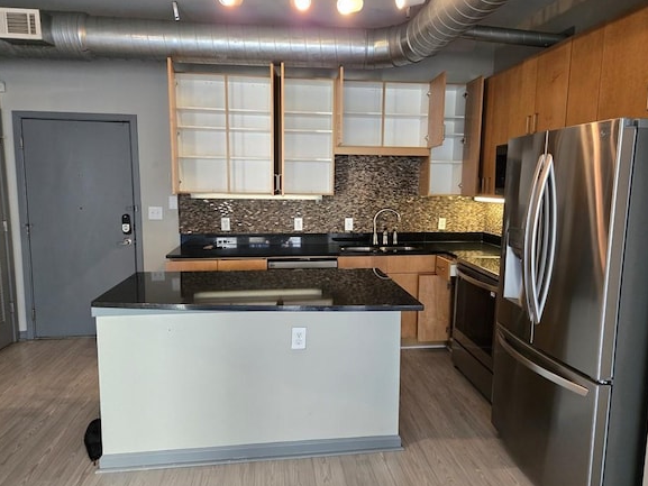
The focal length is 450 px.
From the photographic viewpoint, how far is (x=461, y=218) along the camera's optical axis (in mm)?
4528

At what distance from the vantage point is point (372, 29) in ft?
11.3

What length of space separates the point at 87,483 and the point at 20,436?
29.5 inches

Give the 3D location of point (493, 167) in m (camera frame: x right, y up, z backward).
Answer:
(1.42, 0.63, -3.70)

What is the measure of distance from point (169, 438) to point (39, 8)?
131 inches

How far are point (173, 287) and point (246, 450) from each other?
0.96 meters

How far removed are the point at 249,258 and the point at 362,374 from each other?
5.60 ft

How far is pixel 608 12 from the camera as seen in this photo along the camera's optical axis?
289 centimetres

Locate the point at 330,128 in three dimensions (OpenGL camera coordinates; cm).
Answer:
(7, 109, -425)

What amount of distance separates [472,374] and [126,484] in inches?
91.8

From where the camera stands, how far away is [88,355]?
12.8ft

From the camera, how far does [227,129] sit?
397cm

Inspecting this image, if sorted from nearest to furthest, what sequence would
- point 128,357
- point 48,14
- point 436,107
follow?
point 128,357 < point 48,14 < point 436,107

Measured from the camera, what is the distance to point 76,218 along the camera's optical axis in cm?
424

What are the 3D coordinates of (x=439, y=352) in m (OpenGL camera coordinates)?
(1.04, -0.99, -3.98)

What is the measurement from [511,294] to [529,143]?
80cm

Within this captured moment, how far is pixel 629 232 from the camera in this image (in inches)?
68.2

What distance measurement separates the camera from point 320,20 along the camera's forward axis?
365 centimetres

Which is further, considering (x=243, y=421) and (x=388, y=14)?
(x=388, y=14)

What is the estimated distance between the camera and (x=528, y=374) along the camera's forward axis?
7.29 ft

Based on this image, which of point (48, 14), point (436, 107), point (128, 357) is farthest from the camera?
point (436, 107)

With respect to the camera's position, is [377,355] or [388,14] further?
[388,14]
